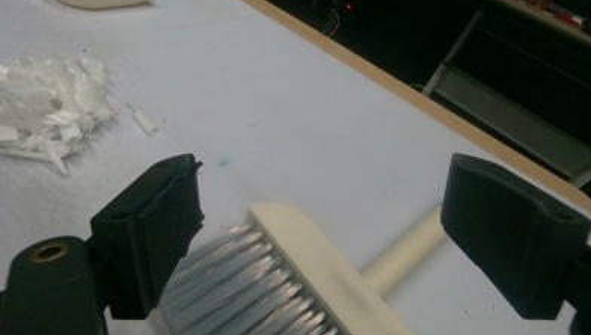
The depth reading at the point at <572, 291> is 2.6 inches.
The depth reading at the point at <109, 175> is 8.5 inches.
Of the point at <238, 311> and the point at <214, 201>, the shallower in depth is the point at <238, 311>.
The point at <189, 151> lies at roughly 9.9 inches from the camera.
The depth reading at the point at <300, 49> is 17.3 inches.
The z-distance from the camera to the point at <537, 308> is 2.8 inches.
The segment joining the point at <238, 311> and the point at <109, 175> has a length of 5.0 inches.
